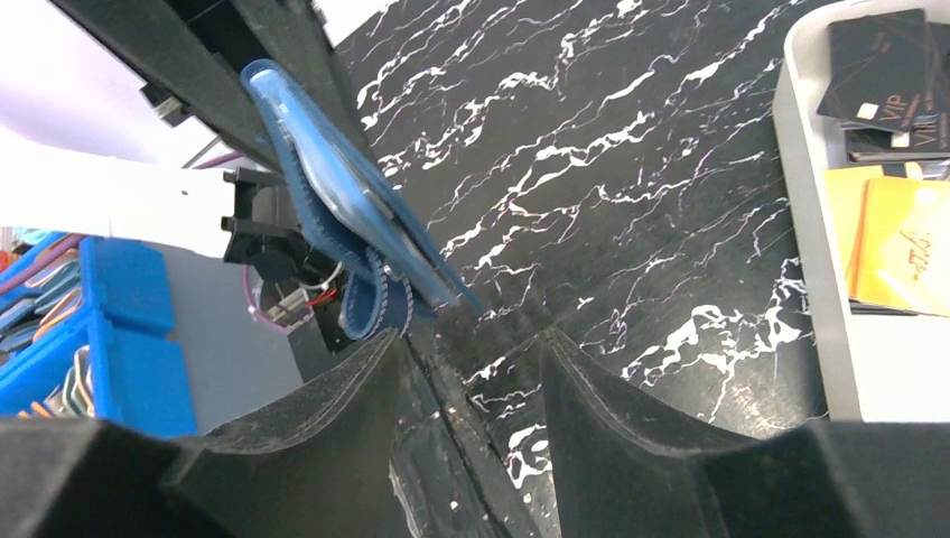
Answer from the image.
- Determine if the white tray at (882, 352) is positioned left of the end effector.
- No
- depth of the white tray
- 33 cm or so.
